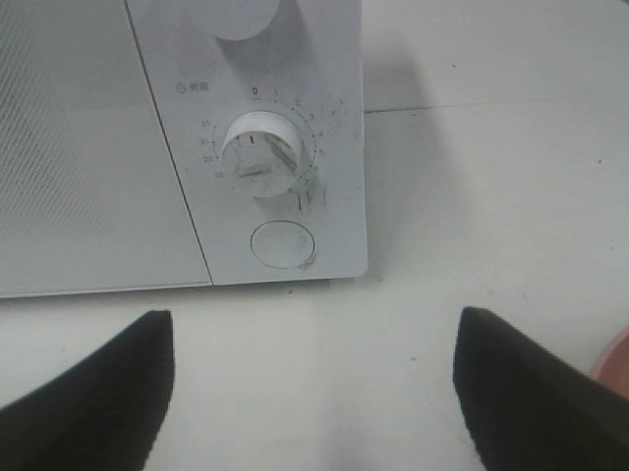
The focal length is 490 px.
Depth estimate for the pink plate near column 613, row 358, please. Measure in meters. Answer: I'd estimate 0.220 m.
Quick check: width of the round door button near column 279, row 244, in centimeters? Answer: Maybe 3.5 cm.
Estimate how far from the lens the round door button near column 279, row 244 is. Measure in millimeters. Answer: Around 272 mm.
